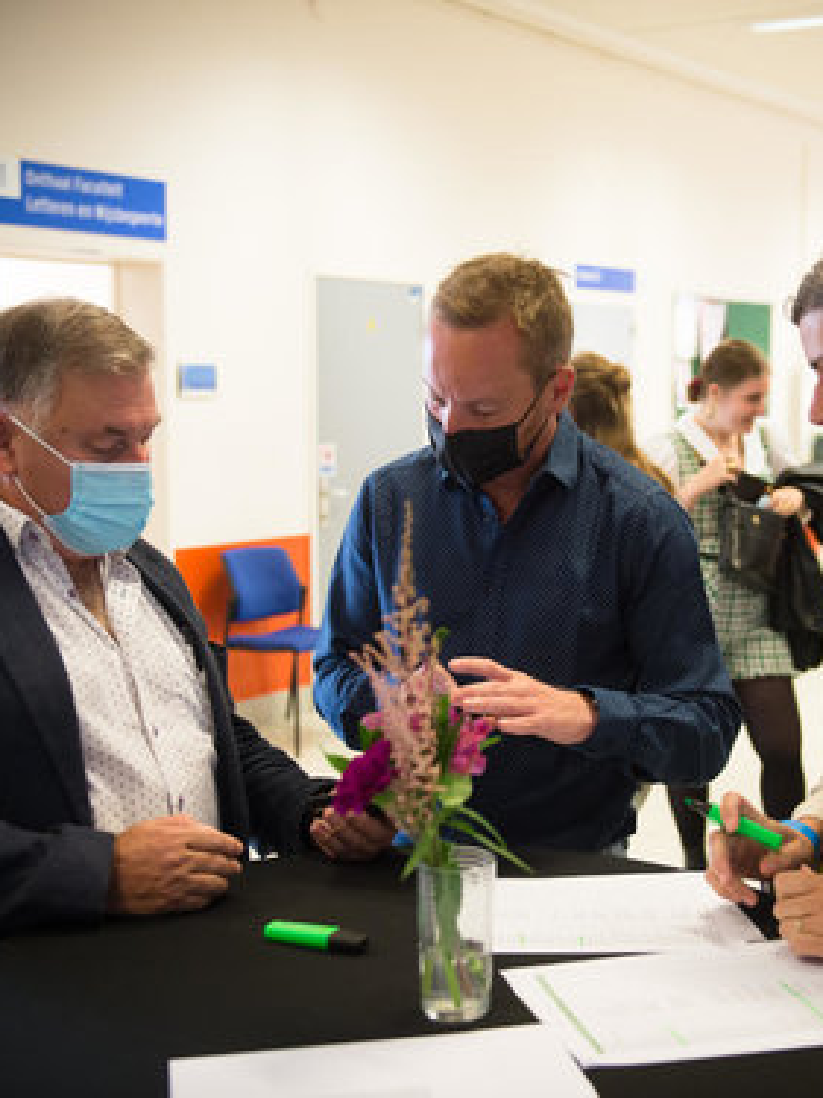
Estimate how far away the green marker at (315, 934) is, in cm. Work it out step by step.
Edges: (262, 930), (368, 943)
Real size across the view ≈ 13.0 cm
Size in the image = √((368 − 262)² + (943 − 930)²) = 107 px
Focal length ≈ 1220 px
Distance from the camera = focal length × real size / size in the image = 1220 × 13.0 / 107 = 148.2 cm
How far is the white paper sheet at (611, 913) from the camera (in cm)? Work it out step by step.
Edges: (491, 939), (758, 929)
Real size across the view ≈ 34.8 cm
Size in the image = √((758 − 491)² + (939 − 929)²) = 267 px
Distance from the camera = focal length × real size / size in the image = 1220 × 34.8 / 267 = 159.0 cm
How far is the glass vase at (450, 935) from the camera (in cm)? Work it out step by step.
Edges: (455, 845), (455, 1024)
Real size across the view ≈ 18.9 cm
Size in the image = 1024 − 845 = 179 px
Distance from the camera = focal length × real size / size in the image = 1220 × 18.9 / 179 = 128.8 cm
